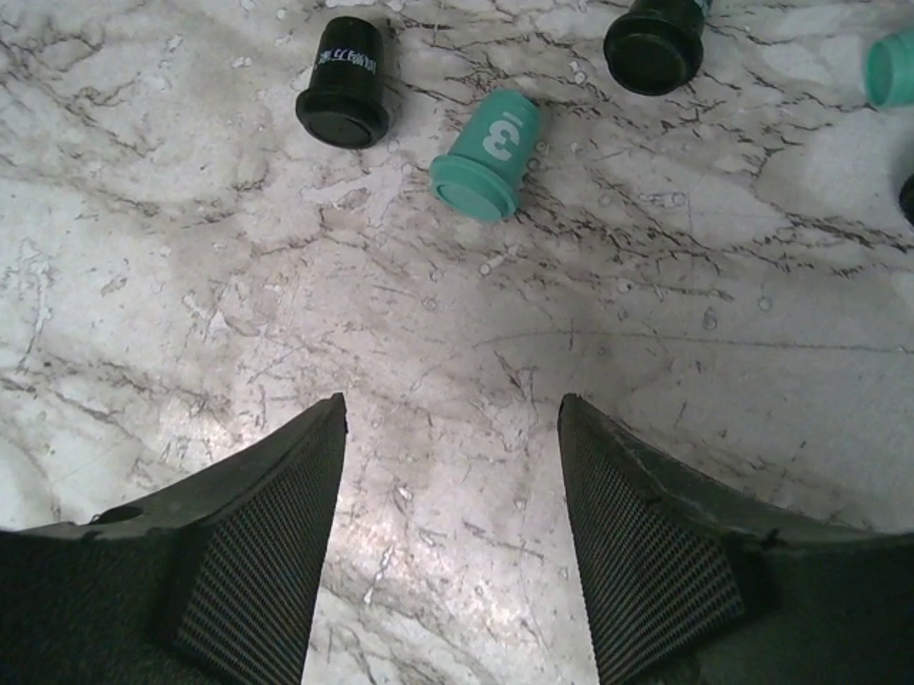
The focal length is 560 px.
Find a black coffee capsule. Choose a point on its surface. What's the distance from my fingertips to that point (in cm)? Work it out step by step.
Where the fingertips would meet: at (438, 413), depth ≈ 14.9 cm
Black coffee capsule: at (651, 46), depth ≈ 19.7 cm
Forward = object depth − fingertip depth = 19.7 − 14.9 = 4.8 cm
Right of the fingertips ≈ 7.4 cm
Down from the fingertips ≈ -12.4 cm
Total distance = √(forward² + right² + down²) = √(4.8² + 7.4² + (-12.4)²) = 15.2 cm
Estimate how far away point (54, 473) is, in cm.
25.6
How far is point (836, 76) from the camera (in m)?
0.218
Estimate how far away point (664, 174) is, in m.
0.225
